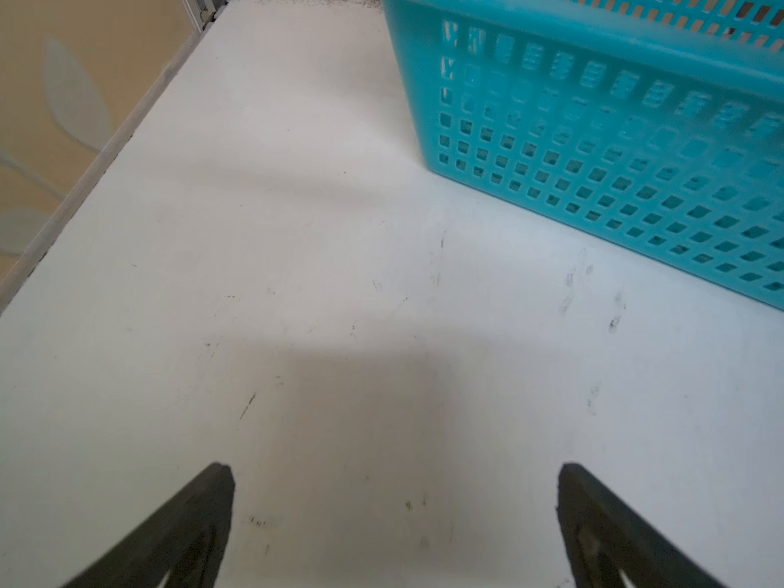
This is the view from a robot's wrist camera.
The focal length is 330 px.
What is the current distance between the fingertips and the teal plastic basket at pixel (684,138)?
14.5 cm
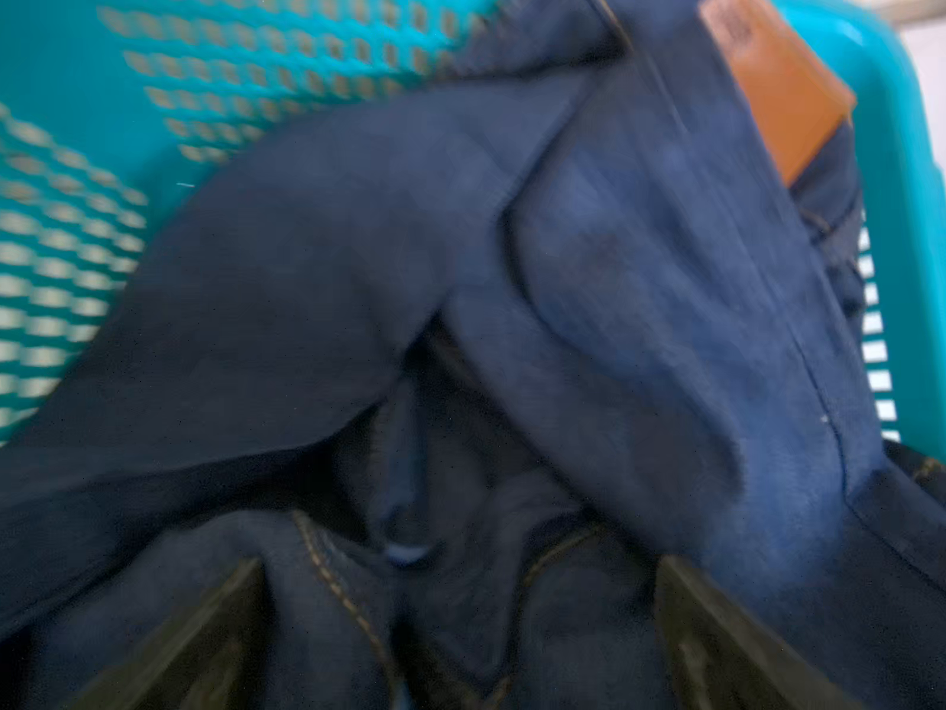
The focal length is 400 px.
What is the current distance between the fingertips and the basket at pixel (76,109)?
21.2 cm
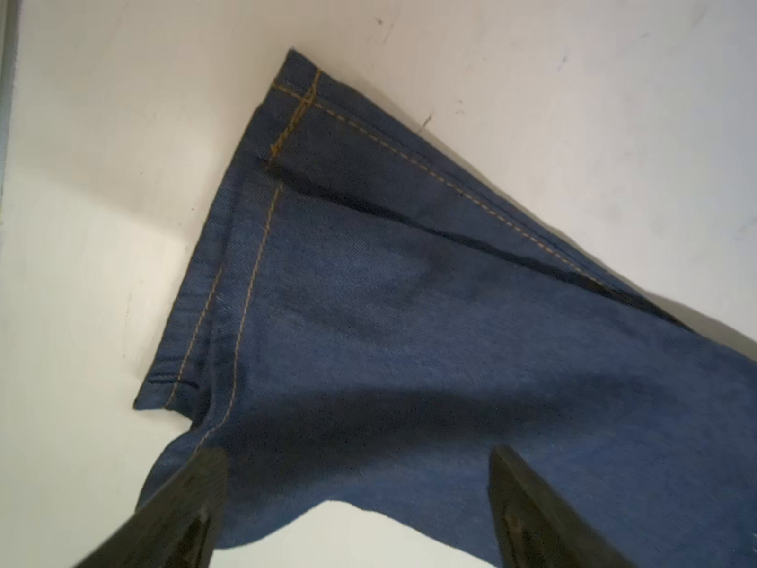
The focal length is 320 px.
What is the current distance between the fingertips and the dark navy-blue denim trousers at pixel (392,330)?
6.3 cm
